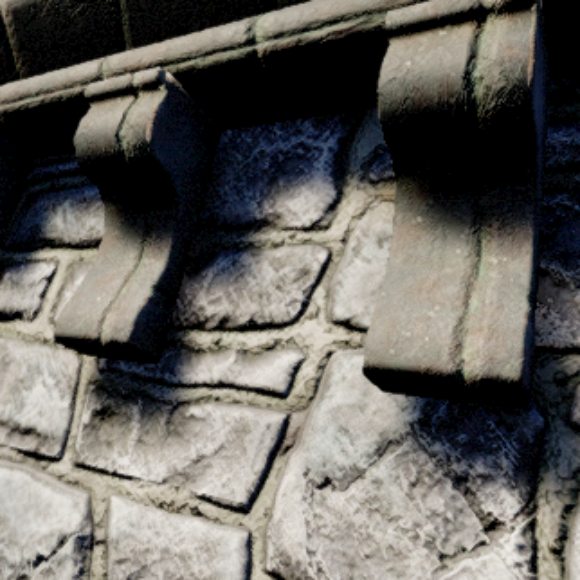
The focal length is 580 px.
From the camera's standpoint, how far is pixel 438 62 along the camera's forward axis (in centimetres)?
129

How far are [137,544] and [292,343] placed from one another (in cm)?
68

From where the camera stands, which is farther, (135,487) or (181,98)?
(181,98)

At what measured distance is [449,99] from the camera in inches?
50.1

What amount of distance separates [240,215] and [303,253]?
279mm

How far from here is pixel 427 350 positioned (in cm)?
123

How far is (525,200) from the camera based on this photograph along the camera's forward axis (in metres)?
1.33

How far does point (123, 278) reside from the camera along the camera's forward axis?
176 cm

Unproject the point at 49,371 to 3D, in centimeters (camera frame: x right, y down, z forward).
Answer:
(-83, 28, 190)

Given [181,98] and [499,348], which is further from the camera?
[181,98]

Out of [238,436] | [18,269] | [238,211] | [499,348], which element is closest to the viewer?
[499,348]

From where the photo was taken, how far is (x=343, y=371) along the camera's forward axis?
147 centimetres

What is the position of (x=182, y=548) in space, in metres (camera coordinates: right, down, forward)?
(-0.28, 0.66, 1.47)

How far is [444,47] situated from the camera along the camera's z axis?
4.26 ft

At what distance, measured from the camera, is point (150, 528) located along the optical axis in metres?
1.52

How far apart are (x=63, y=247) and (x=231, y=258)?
78cm

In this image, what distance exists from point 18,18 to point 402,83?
168 centimetres

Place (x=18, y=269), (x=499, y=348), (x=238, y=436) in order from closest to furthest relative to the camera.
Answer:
1. (x=499, y=348)
2. (x=238, y=436)
3. (x=18, y=269)

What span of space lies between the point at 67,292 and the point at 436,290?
4.35 ft

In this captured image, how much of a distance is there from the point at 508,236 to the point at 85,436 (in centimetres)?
132

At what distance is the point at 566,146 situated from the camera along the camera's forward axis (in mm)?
1449

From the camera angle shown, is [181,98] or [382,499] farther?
[181,98]

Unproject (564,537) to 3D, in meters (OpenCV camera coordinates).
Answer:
(0.51, 0.47, 1.16)
